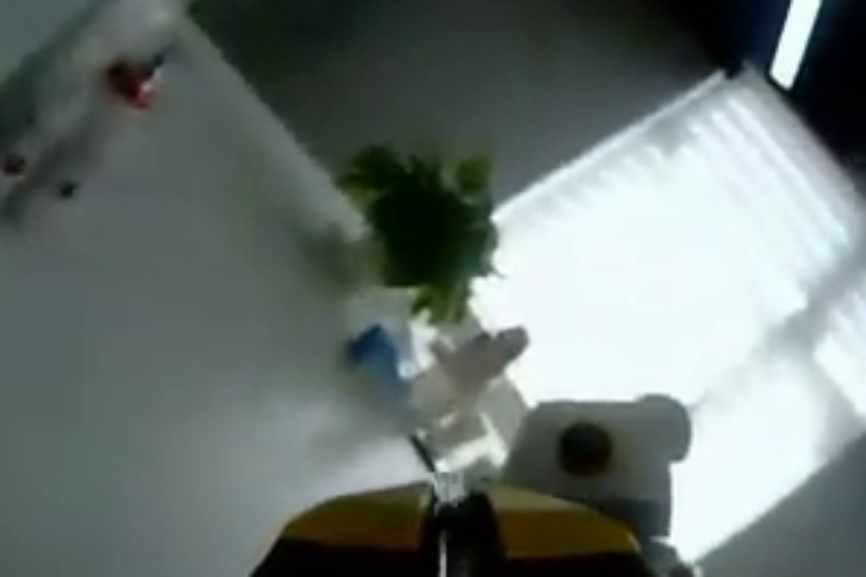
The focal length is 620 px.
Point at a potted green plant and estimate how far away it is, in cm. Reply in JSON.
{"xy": [424, 205], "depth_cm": 123.0}
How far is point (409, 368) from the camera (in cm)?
103.3
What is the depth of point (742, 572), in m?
1.935
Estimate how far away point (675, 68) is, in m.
2.821
